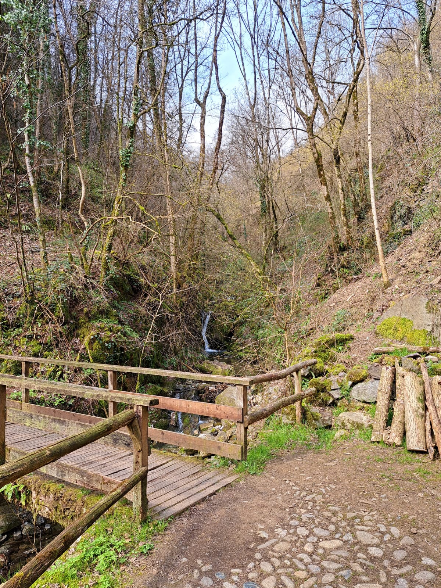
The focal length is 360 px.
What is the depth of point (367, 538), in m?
3.076
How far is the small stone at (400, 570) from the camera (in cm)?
265.8
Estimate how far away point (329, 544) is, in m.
3.053
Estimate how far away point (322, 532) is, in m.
3.236
